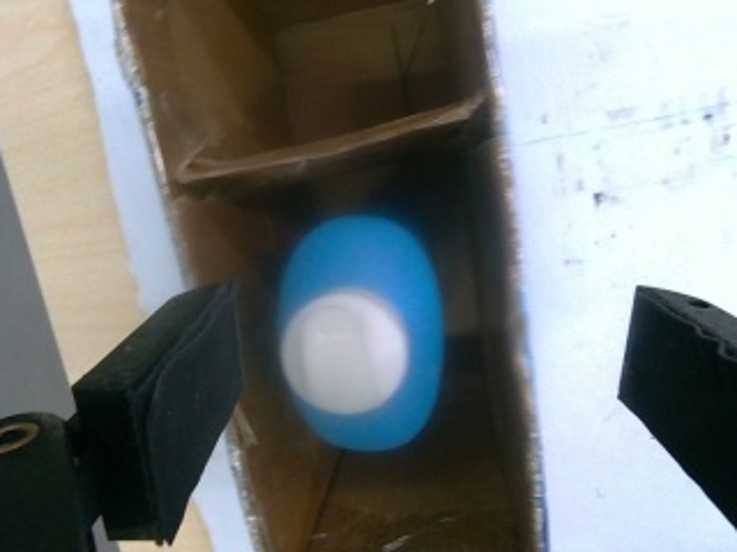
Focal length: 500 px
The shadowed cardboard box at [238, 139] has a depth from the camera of 7.7 inches.
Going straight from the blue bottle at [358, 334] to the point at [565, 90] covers 9.2 inches.
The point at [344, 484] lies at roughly 9.8 inches from the camera.
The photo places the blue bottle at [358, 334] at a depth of 5.1 inches.
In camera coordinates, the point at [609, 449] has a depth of 12.8 inches.
